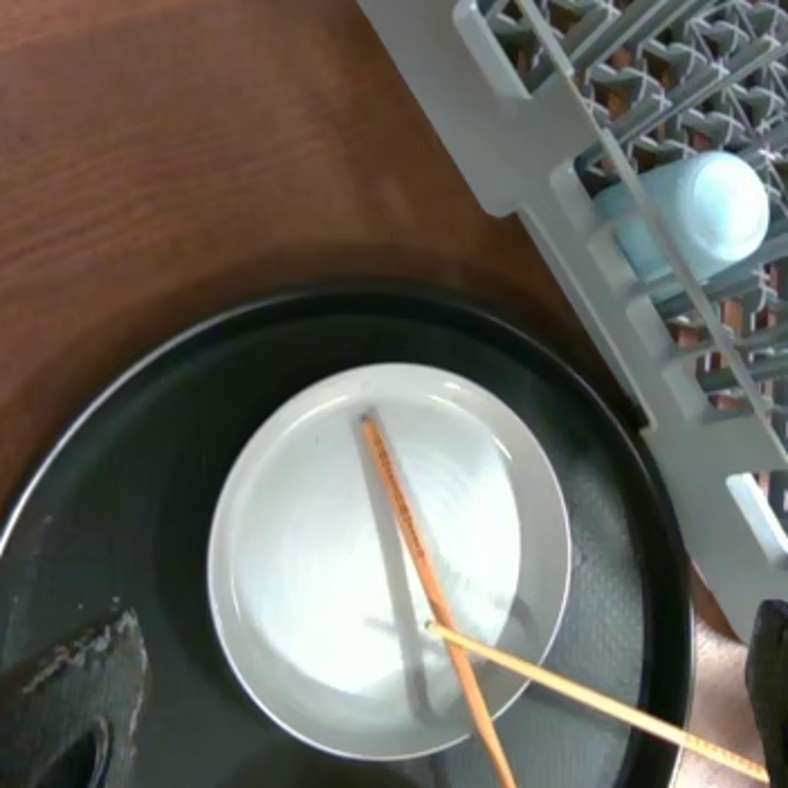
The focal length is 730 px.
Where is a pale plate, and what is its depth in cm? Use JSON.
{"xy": [344, 672], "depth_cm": 35.0}
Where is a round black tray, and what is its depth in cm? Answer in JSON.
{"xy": [99, 544], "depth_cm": 31.6}
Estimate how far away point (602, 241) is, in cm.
38.5
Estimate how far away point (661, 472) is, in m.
0.432
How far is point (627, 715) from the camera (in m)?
0.383
